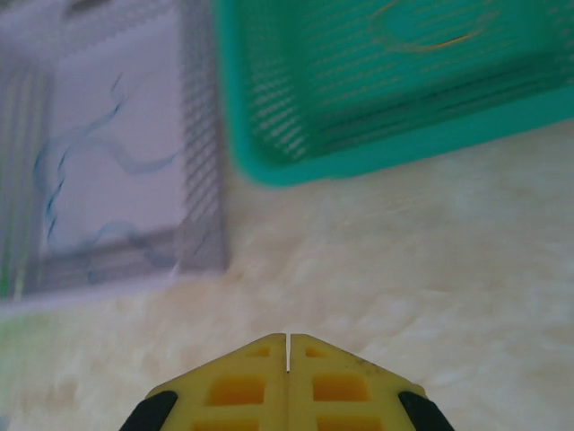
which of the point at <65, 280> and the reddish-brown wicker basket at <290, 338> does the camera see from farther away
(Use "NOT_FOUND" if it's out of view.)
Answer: NOT_FOUND
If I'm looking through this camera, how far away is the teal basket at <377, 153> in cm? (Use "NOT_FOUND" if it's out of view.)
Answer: Its depth is about 19.4 cm.
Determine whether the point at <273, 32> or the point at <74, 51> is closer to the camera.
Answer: I'd say the point at <273, 32>.
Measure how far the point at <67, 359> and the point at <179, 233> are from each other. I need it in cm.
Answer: 22.4 cm or so.
